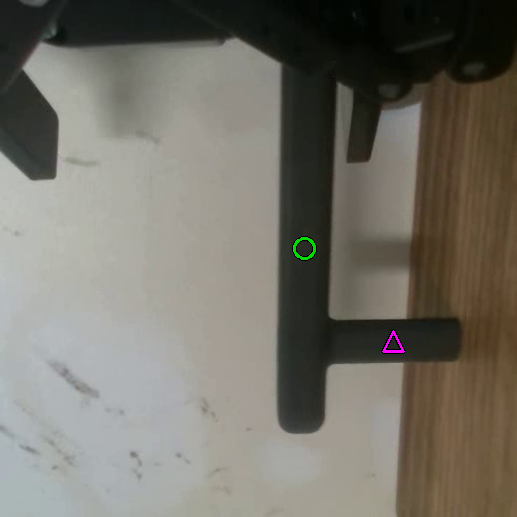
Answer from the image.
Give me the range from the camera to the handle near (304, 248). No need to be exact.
7 inches
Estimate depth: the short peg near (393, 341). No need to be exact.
8 inches
